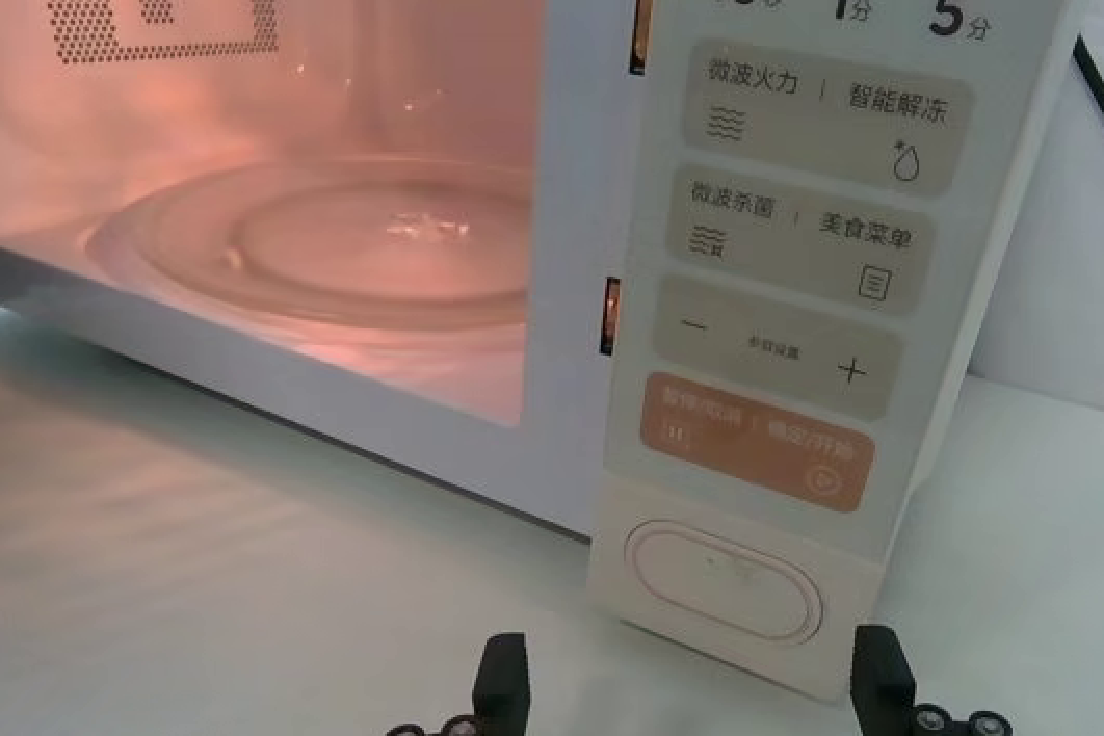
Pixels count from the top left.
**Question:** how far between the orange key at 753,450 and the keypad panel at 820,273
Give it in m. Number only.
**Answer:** 0.049

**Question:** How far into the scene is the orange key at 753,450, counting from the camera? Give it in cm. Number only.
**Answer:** 20.5

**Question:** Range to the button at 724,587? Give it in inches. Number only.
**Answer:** 9.0

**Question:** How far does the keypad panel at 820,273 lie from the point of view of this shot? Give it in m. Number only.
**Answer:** 0.180

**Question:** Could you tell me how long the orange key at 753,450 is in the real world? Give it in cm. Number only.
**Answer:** 5.9

